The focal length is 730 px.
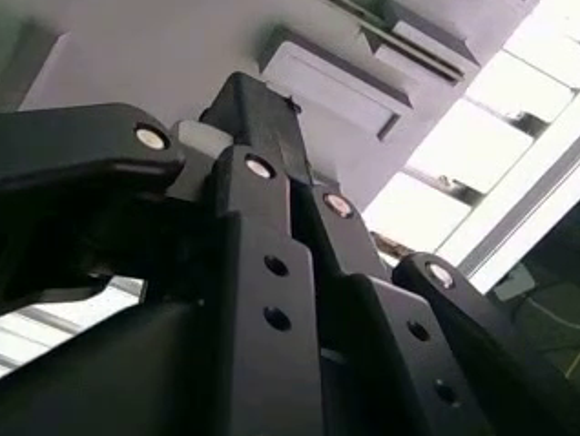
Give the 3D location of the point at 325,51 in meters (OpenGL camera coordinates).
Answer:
(0.013, 0.061, -0.265)

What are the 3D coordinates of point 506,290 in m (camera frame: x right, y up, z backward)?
(0.411, -0.137, -1.464)

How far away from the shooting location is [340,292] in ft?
0.363

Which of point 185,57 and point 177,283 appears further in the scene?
point 185,57

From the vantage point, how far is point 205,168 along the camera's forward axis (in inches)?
4.97

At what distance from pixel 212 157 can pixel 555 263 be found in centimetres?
138.8

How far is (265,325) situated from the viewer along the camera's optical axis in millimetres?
85

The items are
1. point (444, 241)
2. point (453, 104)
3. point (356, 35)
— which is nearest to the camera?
point (356, 35)

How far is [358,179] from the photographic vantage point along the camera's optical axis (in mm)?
302

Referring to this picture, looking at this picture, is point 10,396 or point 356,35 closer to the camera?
point 10,396

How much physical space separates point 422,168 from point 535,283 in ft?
4.082

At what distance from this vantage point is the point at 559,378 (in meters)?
0.117

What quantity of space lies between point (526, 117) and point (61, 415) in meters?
0.268

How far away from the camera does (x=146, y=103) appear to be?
0.275 m

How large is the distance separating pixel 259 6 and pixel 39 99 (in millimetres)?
93

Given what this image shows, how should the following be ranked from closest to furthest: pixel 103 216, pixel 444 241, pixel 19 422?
1. pixel 19 422
2. pixel 103 216
3. pixel 444 241

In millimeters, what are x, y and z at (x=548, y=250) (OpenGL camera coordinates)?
(470, -57, -1400)

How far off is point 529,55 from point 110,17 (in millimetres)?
160

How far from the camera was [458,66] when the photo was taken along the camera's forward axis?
25.2cm

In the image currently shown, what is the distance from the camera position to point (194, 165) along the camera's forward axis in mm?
125

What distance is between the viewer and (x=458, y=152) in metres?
0.307

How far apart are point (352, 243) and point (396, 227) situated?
0.682 feet

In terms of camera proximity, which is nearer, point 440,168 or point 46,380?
point 46,380
